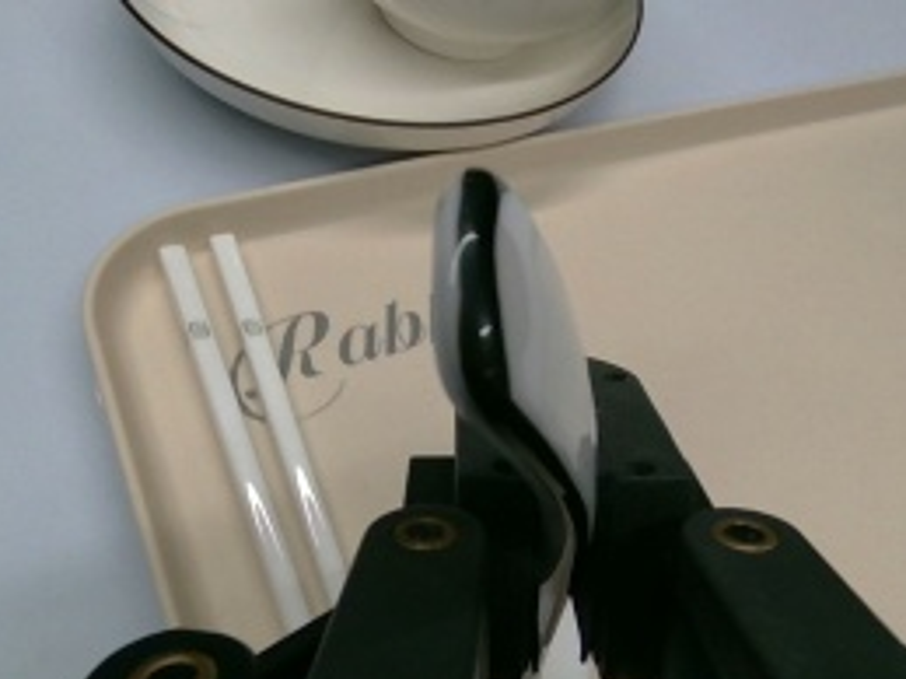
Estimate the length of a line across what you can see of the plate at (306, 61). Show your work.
Actual span ≈ 12.9 cm
Edges: (187, 75), (610, 75)
Apparent span = 610 − 187 = 423 px
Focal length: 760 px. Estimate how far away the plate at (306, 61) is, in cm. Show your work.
Distance from the camera = focal length × actual span / apparent span = 760 × 12.9 / 423 = 23.2 cm
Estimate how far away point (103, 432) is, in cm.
18.5
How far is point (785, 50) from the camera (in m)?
0.325
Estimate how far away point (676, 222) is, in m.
0.255
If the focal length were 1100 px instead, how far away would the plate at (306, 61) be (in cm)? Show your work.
Distance from the camera = focal length × actual span / apparent span = 1100 × 12.9 / 423 = 33.5 cm
